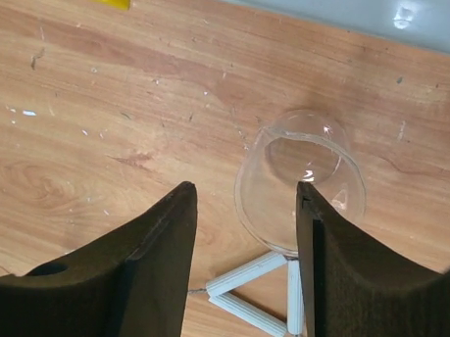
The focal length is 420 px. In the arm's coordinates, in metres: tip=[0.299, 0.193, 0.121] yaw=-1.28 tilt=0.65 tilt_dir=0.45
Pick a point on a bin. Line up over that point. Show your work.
Bin: at (401, 12)
Spot straight below the gripper: (273, 132)
Gap right in the picture ≈ 0.040 m
Gap up in the picture ≈ 0.058 m
Picture right, in the arm's axes = (cos(yaw), sin(yaw)) = (cos(-1.28), sin(-1.28)) = (0.287, -0.958)
Picture up, in the arm's axes = (-sin(yaw), cos(yaw)) = (0.958, 0.287)
Move = gap right × picture right + gap up × picture up = 0.040 × (0.287, -0.958) + 0.058 × (0.958, 0.287) = (0.067, -0.022) m
Goal = tip + move = (0.299, 0.193) + (0.067, -0.022) = (0.366, 0.171) m
Length of the move = √(0.067² + (-0.022)²) = 0.071 m
Lined up before the move (within 0.02 m)? 0.071 ≥ 0.02, so no
